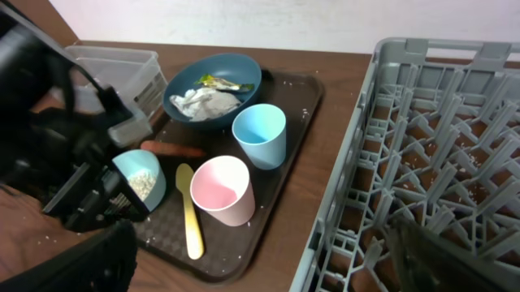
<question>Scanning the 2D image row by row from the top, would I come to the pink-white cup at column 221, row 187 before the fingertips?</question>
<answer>Yes.</answer>
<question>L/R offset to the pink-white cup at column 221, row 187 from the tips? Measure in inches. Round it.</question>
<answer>For the pink-white cup at column 221, row 187: 2 in to the left.</answer>
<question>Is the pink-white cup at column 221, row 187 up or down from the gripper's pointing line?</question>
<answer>For pointing at the pink-white cup at column 221, row 187, the required vertical shift in gripper coordinates is down.</answer>
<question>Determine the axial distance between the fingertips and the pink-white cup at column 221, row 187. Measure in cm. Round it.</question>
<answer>About 24 cm.</answer>
